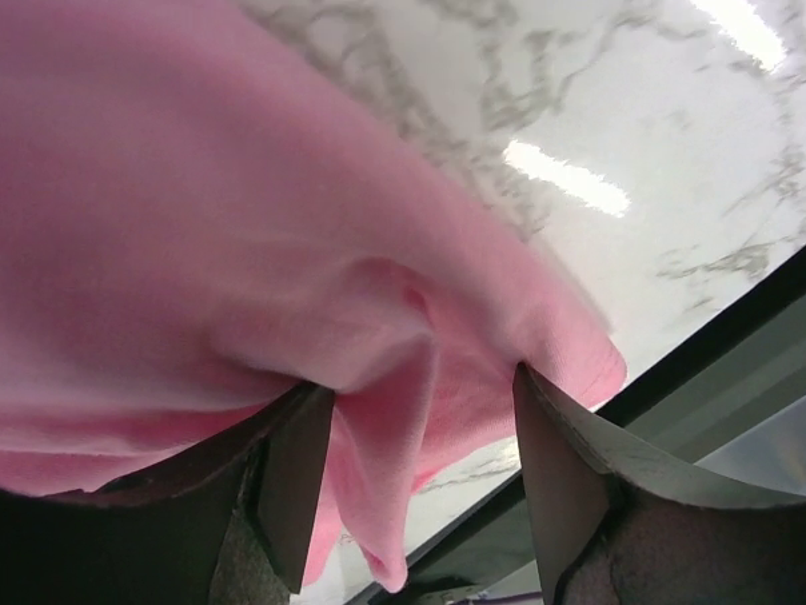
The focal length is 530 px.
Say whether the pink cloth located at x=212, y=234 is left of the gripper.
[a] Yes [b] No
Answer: [a] Yes
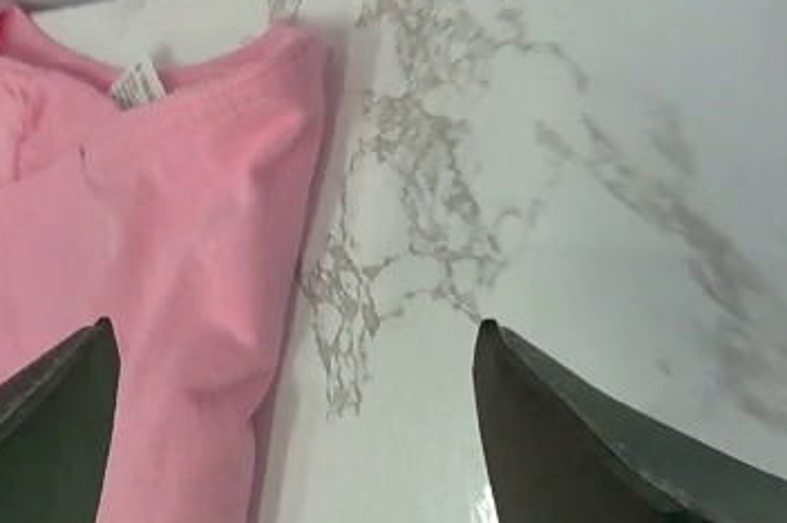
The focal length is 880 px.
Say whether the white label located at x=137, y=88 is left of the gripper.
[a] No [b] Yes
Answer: [b] Yes
